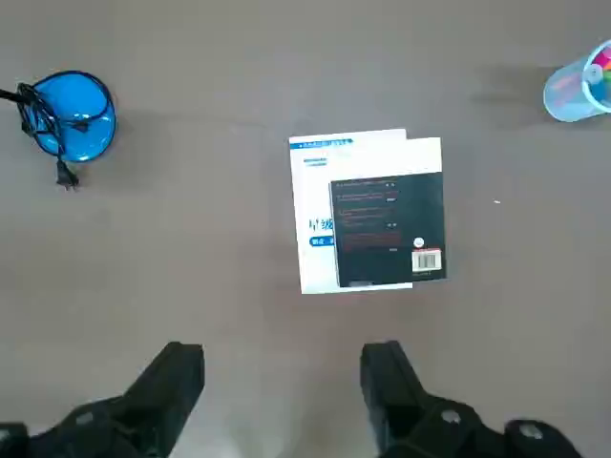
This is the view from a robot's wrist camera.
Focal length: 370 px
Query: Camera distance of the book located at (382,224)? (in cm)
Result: 54.8 centimetres from the camera.
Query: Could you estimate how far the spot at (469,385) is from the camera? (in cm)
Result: Around 63.2 centimetres.
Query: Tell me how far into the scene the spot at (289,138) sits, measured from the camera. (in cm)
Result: That's 54.3 centimetres.
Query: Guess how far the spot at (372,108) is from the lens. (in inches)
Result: The depth is 22.5 inches.
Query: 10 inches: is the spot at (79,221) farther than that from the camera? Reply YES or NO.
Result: YES
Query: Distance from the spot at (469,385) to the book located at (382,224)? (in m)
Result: 0.334 metres or so.
